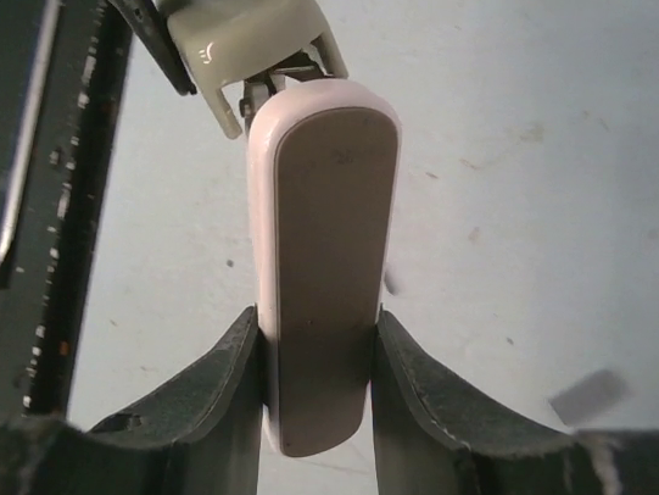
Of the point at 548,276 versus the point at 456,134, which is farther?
the point at 456,134

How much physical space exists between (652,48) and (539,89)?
51 millimetres

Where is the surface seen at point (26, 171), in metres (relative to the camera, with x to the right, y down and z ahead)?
(-0.224, -0.056, 0.385)

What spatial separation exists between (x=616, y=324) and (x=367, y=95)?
190 millimetres

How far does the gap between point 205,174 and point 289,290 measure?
0.766 feet

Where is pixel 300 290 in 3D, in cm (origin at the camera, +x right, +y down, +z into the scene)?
(-0.6, 0.9, 10.8)

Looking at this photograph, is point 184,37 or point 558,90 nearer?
point 184,37

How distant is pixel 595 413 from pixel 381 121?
0.19 meters

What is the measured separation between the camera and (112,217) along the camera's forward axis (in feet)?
1.14

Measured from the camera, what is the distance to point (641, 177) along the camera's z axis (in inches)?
9.25

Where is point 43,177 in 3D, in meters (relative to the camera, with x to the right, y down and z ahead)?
(-0.206, -0.050, 0.375)

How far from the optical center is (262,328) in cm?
11.8

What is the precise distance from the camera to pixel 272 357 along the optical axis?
10.5cm

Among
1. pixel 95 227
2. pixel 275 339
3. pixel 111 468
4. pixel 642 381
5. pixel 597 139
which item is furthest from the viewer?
pixel 95 227

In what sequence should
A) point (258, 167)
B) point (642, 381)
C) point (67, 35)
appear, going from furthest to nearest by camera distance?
point (67, 35), point (642, 381), point (258, 167)

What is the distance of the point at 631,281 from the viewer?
0.751 ft

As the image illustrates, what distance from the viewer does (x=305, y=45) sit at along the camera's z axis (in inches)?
3.82

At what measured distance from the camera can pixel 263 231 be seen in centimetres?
9.9

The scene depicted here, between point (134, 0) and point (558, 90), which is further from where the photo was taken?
point (558, 90)

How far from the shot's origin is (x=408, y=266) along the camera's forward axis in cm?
26.7

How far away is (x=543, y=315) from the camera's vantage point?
0.785 ft

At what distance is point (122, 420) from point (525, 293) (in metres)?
0.21

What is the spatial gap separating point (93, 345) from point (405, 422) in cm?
31.0
